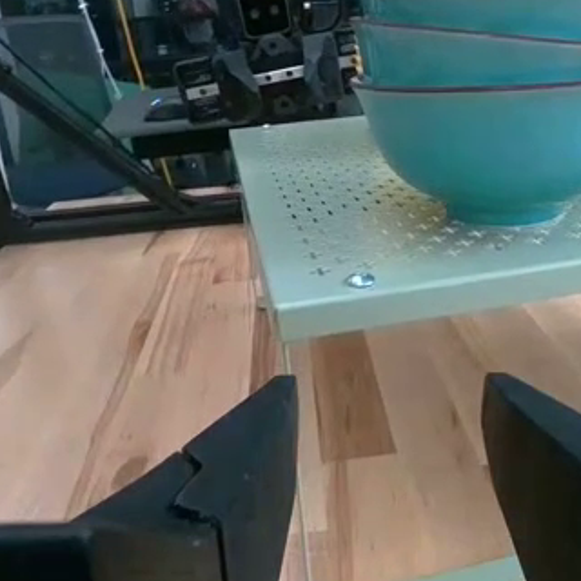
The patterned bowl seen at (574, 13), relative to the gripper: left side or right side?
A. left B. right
B.

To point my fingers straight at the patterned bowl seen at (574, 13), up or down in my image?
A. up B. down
A.

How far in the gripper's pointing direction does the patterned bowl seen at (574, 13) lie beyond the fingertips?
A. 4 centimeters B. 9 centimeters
B.

